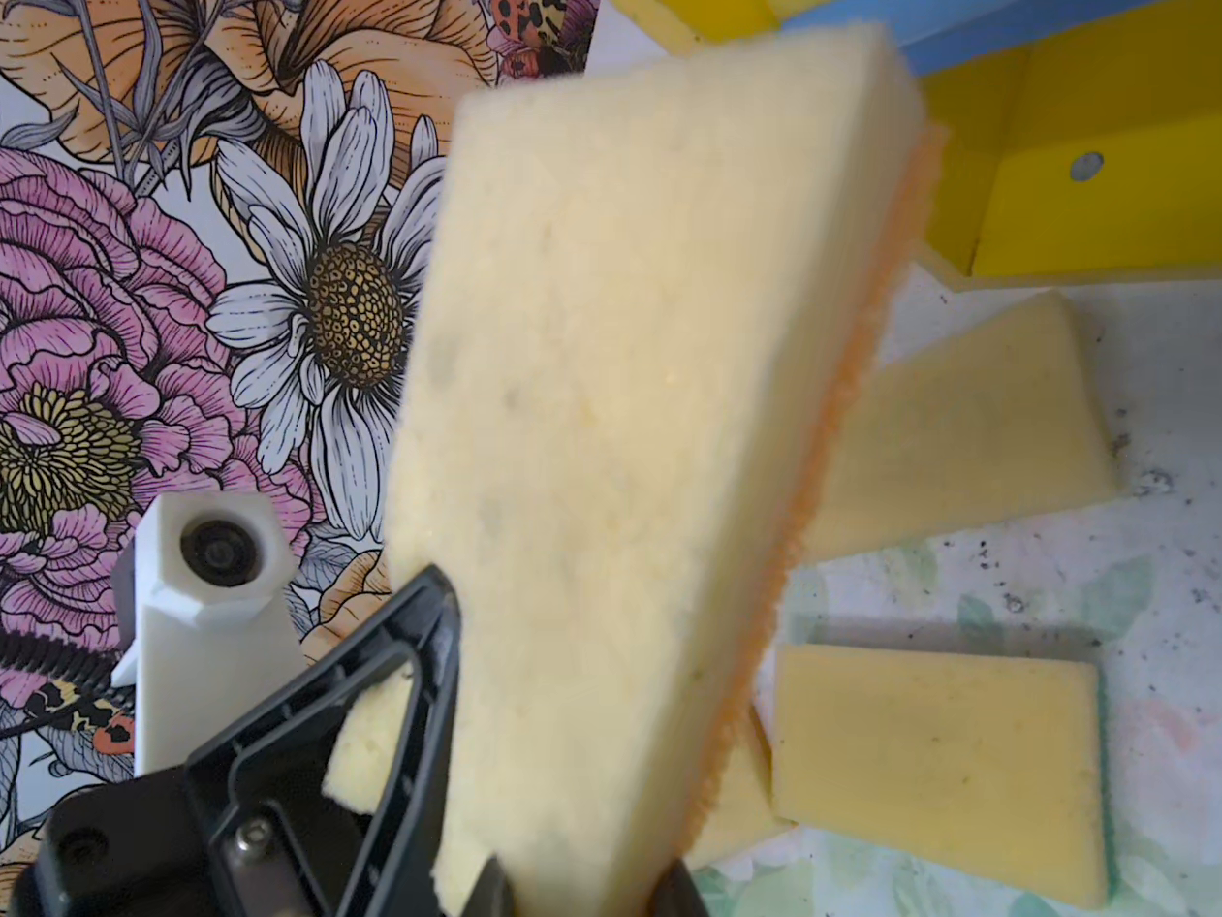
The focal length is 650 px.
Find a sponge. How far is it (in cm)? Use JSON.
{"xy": [686, 207], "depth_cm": 7.0}
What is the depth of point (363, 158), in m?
0.507
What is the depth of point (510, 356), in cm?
9.4
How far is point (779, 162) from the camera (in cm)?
6.2
